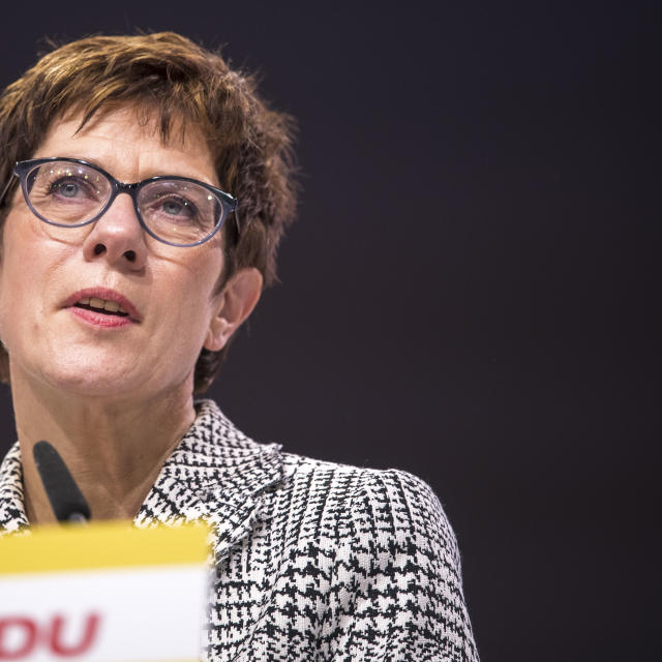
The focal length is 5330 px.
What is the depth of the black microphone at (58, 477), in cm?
280.1
